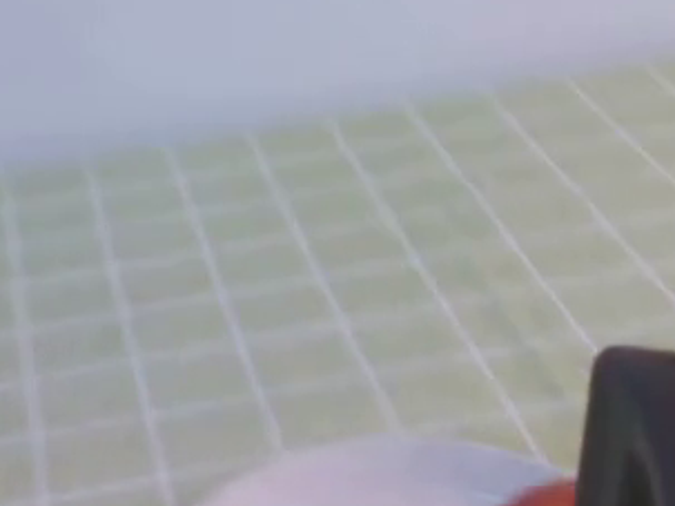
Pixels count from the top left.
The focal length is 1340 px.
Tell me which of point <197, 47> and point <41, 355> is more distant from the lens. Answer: It would be point <197, 47>.
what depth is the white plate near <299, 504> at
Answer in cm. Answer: It's about 50.5 cm away.
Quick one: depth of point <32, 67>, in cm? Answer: Around 72.8 cm.
